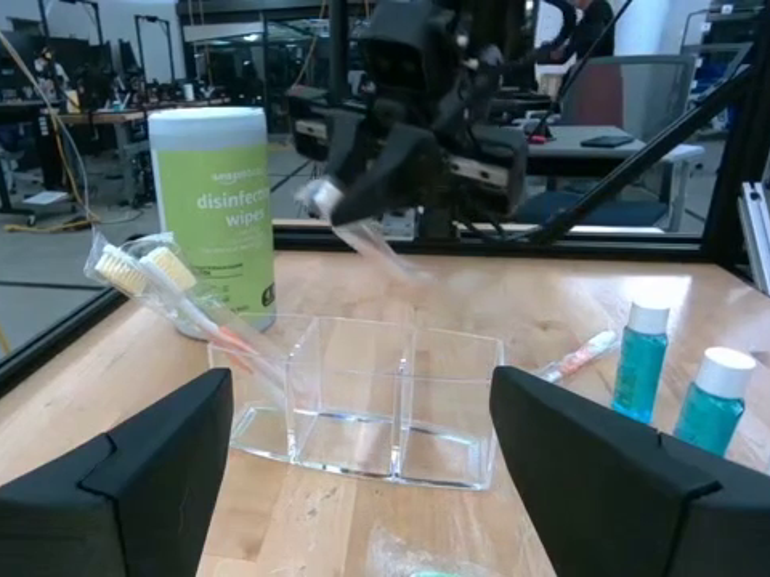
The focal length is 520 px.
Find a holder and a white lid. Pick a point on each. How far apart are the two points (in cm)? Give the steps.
Holder: pixel (382, 417), depth ≈ 39.9 cm
White lid: pixel (729, 366), depth ≈ 26.4 cm
Difference across the image ≈ 17.0 cm
Depth difference = 39.9 - 26.4 = 13.5 cm
Straight-line distance = √(difference across the image² + depth difference²) = √(17.0² + 13.5²) = 21.7 cm
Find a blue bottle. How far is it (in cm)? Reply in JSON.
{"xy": [714, 401], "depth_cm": 27.5}
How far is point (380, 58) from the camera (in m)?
0.328
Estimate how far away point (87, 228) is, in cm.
371.1
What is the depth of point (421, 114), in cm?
34.1
